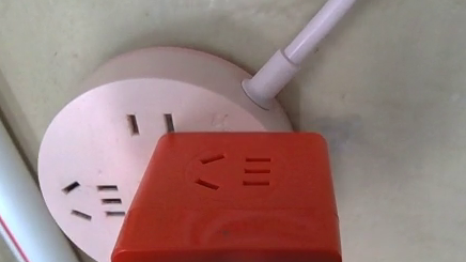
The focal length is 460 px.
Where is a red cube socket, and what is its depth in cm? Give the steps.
Position in the image: (228, 260)
Edges: (112, 257), (340, 257)
Size in the image = 340 − 112 = 228 px
Real size ≈ 5.7 cm
Depth = focal length × real size / size in the image = 460 × 5.7 / 228 = 11.5 cm
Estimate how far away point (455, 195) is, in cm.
19.3
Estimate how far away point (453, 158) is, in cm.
18.3
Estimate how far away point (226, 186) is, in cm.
13.2
